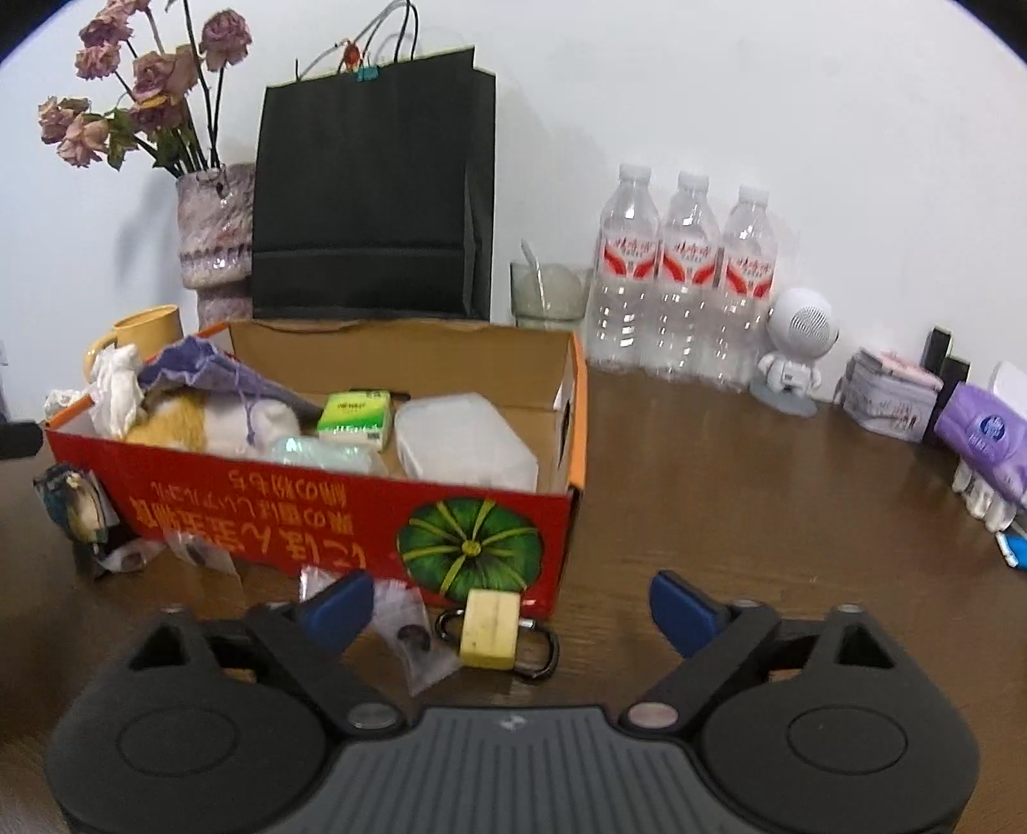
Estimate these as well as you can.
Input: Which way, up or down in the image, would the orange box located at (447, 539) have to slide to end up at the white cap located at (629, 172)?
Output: Up
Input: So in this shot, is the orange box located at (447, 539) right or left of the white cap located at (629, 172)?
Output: Left
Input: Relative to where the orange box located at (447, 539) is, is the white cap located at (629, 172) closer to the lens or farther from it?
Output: Farther
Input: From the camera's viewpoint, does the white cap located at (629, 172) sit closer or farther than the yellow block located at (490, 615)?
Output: Farther
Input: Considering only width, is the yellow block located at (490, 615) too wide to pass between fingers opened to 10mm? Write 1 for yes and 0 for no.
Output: 1
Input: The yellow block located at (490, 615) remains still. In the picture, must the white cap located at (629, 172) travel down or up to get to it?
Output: Down
